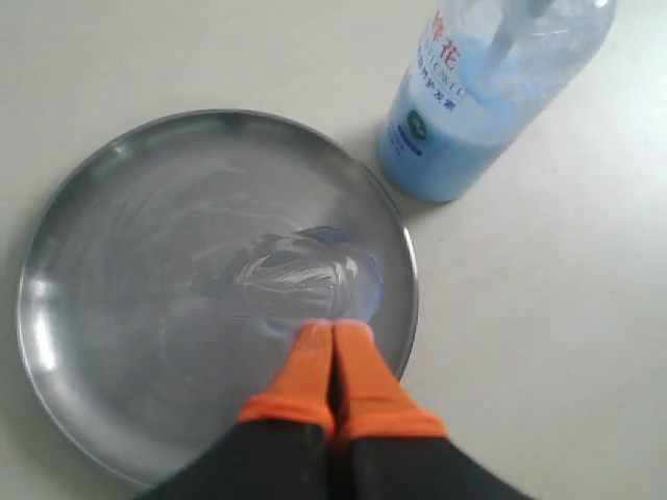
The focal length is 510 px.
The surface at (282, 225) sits 37.1 centimetres from the camera.
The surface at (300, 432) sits 7.3 centimetres from the camera.
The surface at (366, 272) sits 36.8 centimetres from the camera.
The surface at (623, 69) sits 46.8 centimetres from the camera.
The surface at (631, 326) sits 38.4 centimetres from the camera.
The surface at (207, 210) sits 36.6 centimetres from the camera.
